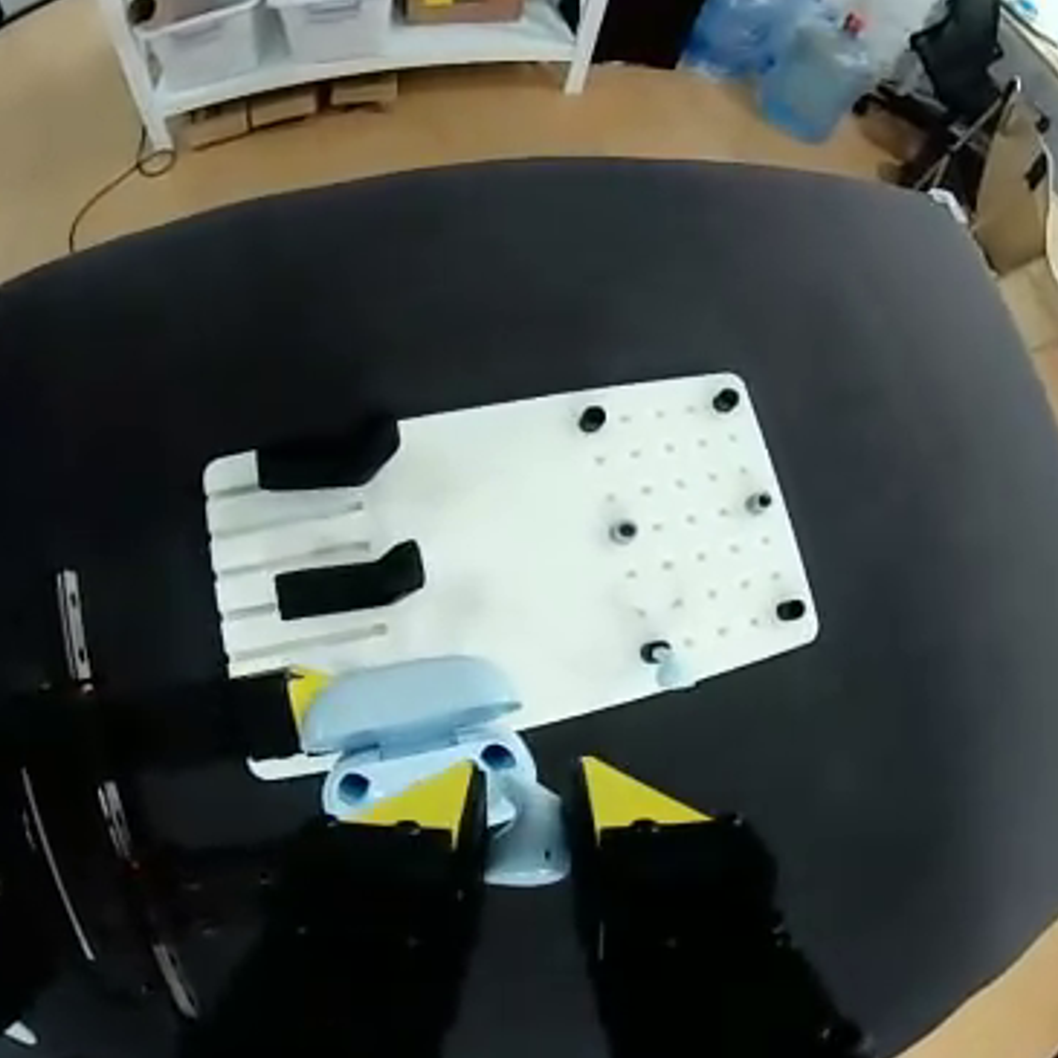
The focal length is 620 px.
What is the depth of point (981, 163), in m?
1.10
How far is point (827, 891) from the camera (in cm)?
28.3
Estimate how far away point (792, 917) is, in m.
0.28
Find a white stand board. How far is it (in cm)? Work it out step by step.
Location: (514, 500)
Edges: (477, 410), (538, 723)
Size in the image = √((538 - 477)² + (723 - 410)²) = 319 px
Actual size ≈ 15.6 cm
Distance from the camera = focal length × actual size / size in the image = 620 × 15.6 / 319 = 30.3 cm
